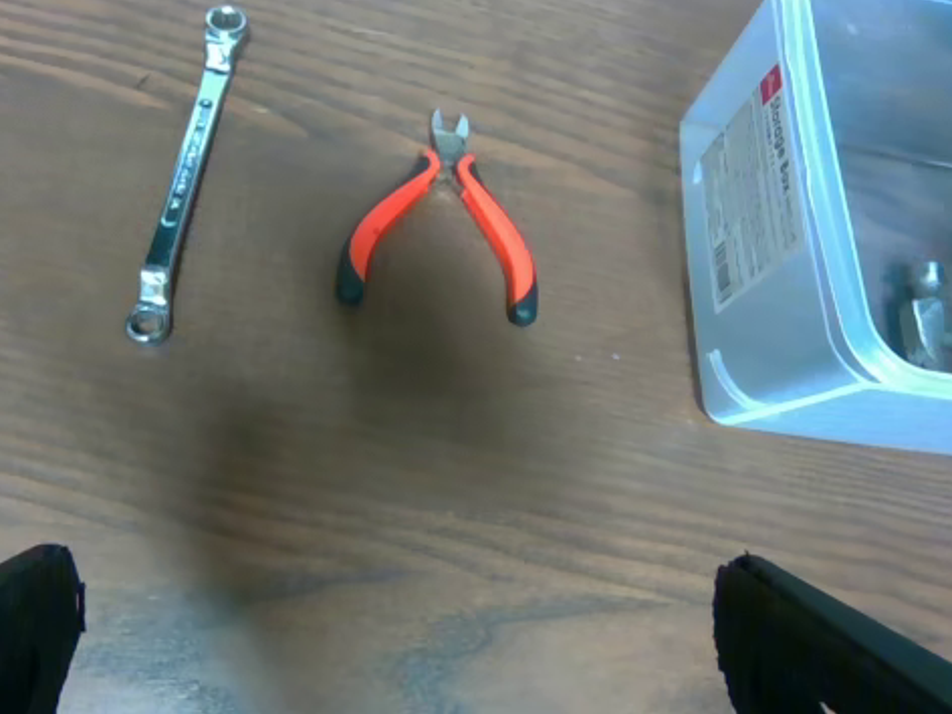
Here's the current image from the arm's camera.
**To reach the wrench @ (222, 51), which way would the white label @ (747, 170) need to slide across the image, right or left?**
Left

**Along the horizontal axis of the image, is the container @ (864, 120) left or right of the wrench @ (222, 51)?**
Right

**Left or right: which way does the pliers @ (446, 154) travel to reach the white label @ (747, 170) in this shot?**
Right

